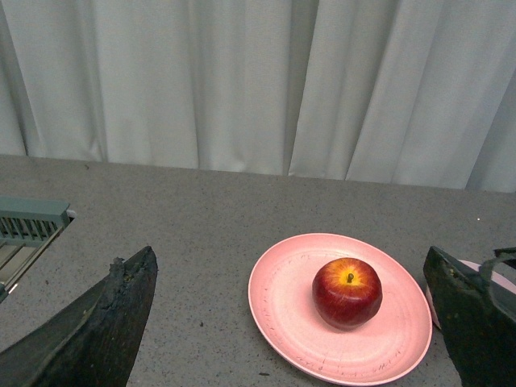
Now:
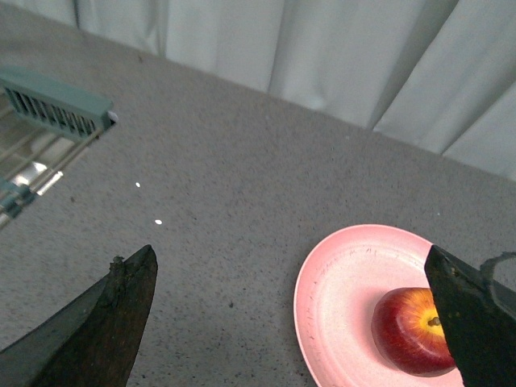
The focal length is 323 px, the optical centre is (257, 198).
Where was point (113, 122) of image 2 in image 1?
[72, 219]
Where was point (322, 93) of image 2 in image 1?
[240, 158]
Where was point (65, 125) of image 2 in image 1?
[27, 235]
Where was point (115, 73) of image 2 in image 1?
[67, 182]
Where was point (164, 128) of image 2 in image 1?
[118, 212]
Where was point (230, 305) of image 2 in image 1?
[201, 325]
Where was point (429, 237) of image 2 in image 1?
[347, 235]
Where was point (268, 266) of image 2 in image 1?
[225, 289]
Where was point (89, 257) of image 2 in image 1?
hidden
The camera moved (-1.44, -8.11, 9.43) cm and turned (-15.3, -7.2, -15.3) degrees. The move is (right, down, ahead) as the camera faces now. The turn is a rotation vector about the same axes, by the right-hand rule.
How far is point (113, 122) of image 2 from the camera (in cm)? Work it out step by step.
In image 1: (72, 219)
Lens distortion: small
Without the rotation = (72, 219) rotated by (15.3, 7.2, 15.3) degrees = (129, 90)
Parallax in y = 90 − 122 = -32 px
Pixels from centre = 90 − 198 = -108 px
Depth = (focal length × move down − pixels from centre × move ahead) / parallax = (323 × (-8.11) − (-108) × 9.43) / (-32) = (-2619.53 − (-1018.44)) / (-32) = -1601.09 / (-32) = 50.0 cm
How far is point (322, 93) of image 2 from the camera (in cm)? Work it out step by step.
In image 1: (240, 158)
Lens distortion: small
Without the rotation = (240, 158) rotated by (15.3, 7.2, 15.3) degrees = (305, 68)
Parallax in y = 68 − 93 = -25 px
Pixels from centre = 68 − 198 = -130 px
Depth = (focal length × move down − pixels from centre × move ahead) / parallax = (323 × (-8.11) − (-130) × 9.43) / (-25) = (-2619.53 − (-1225.9)) / (-25) = -1393.63 / (-25) = 55.7 cm
